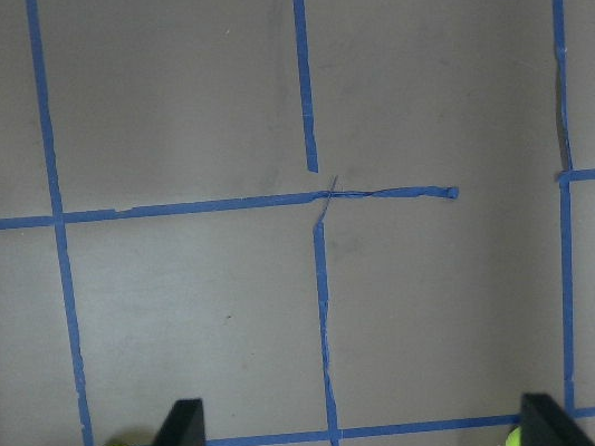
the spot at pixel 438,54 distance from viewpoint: 480 mm.
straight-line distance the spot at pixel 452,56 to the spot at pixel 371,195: 151 mm.
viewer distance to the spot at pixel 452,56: 480 mm.
